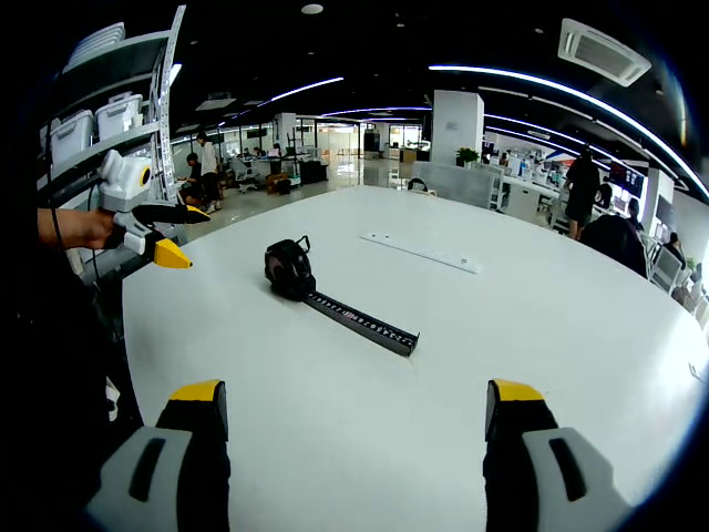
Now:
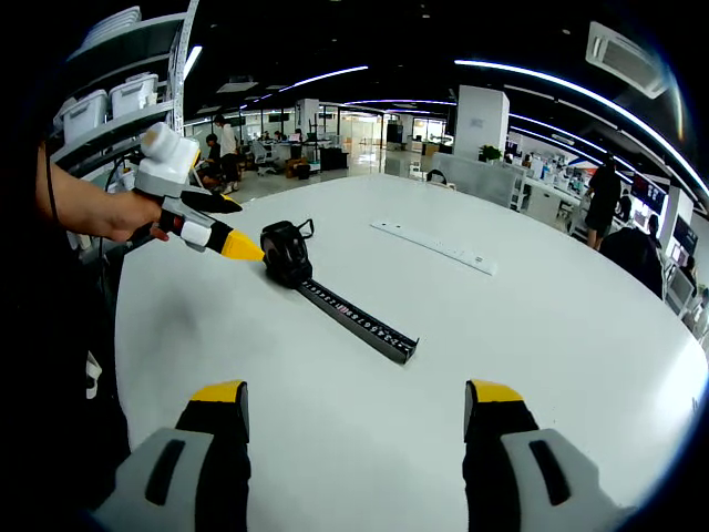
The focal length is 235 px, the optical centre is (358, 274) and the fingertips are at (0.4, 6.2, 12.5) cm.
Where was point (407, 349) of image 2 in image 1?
[410, 343]
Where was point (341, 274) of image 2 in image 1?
[339, 283]
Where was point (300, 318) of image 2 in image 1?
[307, 326]
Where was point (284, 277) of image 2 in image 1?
[291, 291]
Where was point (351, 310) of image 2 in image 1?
[357, 315]
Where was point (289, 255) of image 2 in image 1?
[295, 271]
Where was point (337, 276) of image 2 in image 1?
[334, 285]
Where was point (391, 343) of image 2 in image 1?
[396, 339]
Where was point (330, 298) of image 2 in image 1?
[336, 306]
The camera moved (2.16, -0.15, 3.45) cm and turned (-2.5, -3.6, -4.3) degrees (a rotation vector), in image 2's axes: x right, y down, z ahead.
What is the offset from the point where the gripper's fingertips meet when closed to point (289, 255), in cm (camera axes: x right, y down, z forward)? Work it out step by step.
In image 1: (295, 271)
Lens distortion: small
Without the rotation = (295, 271) rotated by (2.5, 3.6, 4.3) degrees = (311, 257)
Disparity in x = 311 - 289 = 22 px
Pixels from centre = 311 - 358 = -47 px
Depth = (focal length * move right - pixels from centre * move ahead) / disparity = (235 * 2.16 - (-47) * 3.45) / 22 = (507.6 - (-162.15)) / 22 = 669.75 / 22 = 30.4 cm
Right of the camera: about -9.2 cm
Down from the camera: about -2.5 cm
Offset = (right, down, depth) - fingertips = (-9.2, -2.5, 30.4) - (0.4, 6.2, 12.5) = (-9.6, -8.7, 17.9) cm
Would the fingertips close on that exact spot? no
